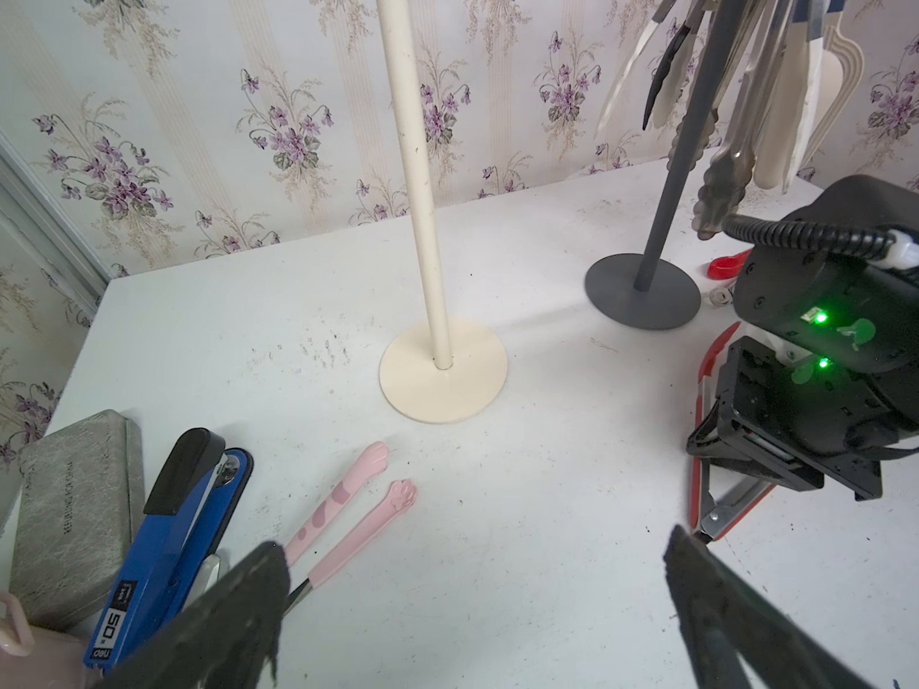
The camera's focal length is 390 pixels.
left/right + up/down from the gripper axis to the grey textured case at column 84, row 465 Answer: It's 33.1cm left and 14.7cm down.
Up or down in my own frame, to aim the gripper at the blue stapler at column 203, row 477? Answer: Move down.
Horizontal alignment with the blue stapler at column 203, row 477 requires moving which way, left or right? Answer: For the blue stapler at column 203, row 477, it's left.
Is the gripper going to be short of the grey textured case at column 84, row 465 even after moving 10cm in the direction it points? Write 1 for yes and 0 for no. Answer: 1
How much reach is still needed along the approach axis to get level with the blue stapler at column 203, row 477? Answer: I'd say 16.5cm.
